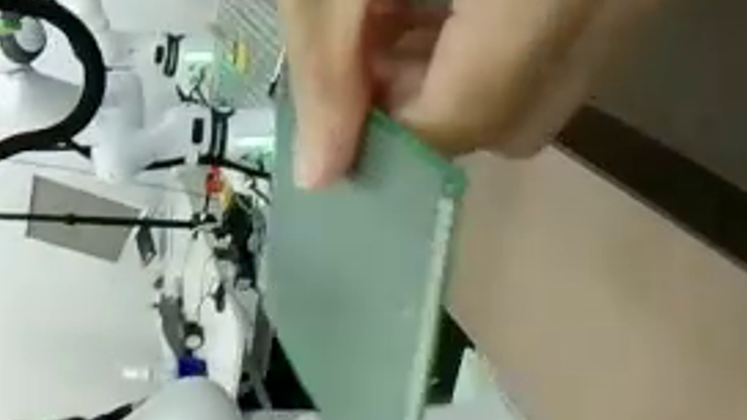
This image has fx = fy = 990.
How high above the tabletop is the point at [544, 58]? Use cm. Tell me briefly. Measured up from the tabletop, the point at [544, 58] is at 30.7 centimeters.
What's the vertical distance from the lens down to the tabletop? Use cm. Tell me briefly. The camera is 41.2 centimeters above the tabletop.
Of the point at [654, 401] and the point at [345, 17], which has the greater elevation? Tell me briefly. The one that's higher is the point at [345, 17].
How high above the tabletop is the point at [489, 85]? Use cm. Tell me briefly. Measured up from the tabletop, the point at [489, 85] is at 31.6 centimeters.
